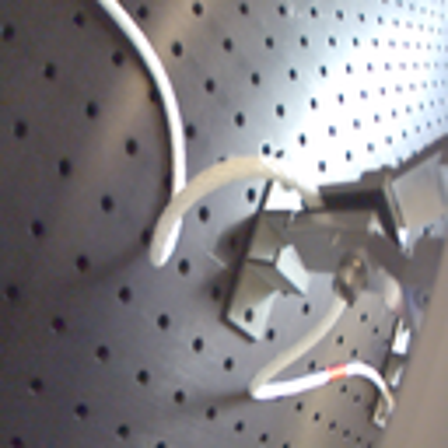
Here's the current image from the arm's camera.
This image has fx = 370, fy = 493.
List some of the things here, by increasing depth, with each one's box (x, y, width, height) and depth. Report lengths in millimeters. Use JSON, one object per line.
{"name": "white cable", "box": [98, 0, 88, 242], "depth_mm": 185}
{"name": "gray metal bracket", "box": [228, 182, 80, 158], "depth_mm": 202}
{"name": "white cable", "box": [252, 360, 144, 53], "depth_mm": 234}
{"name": "gray metal bracket", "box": [371, 318, 39, 109], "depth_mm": 325}

